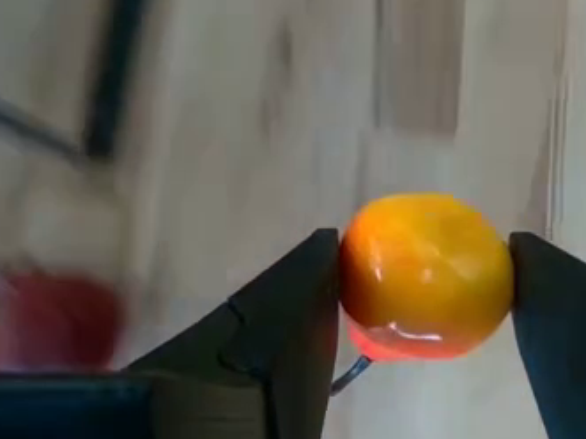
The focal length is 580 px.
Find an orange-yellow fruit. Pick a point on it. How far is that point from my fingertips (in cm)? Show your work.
Where the fingertips would meet: pixel (425, 268), depth ≈ 11.0 cm
Orange-yellow fruit: pixel (425, 278), depth ≈ 9.0 cm
Forward = object depth - fingertip depth = 9.0 - 11.0 = -2.0 cm
Right of the fingertips ≈ -0.2 cm
Down from the fingertips ≈ -0.2 cm
Distance = √(forward² + right² + down²) = √((-2.0)² + (-0.2)² + (-0.2)²) = 2.0 cm
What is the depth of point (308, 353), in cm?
7.9
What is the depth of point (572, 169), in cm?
25.8
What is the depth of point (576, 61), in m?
0.267
